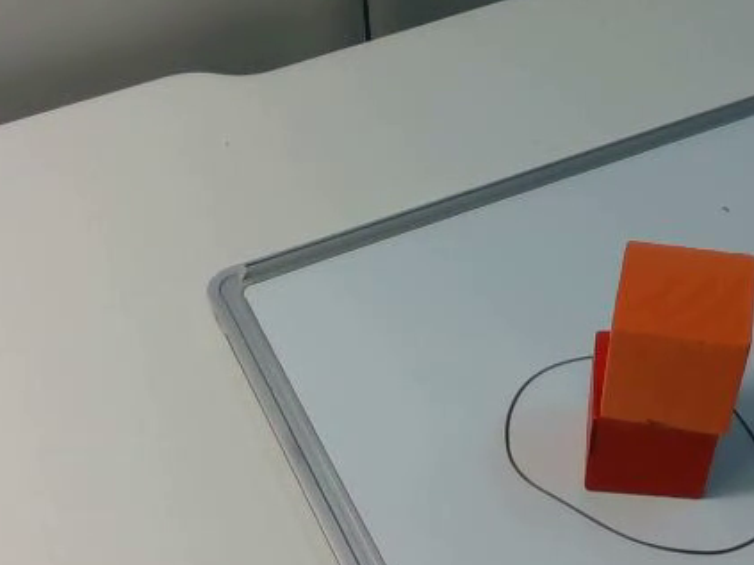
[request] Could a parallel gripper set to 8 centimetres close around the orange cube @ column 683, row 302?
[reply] yes
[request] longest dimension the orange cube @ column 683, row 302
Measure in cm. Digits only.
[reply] 6.8
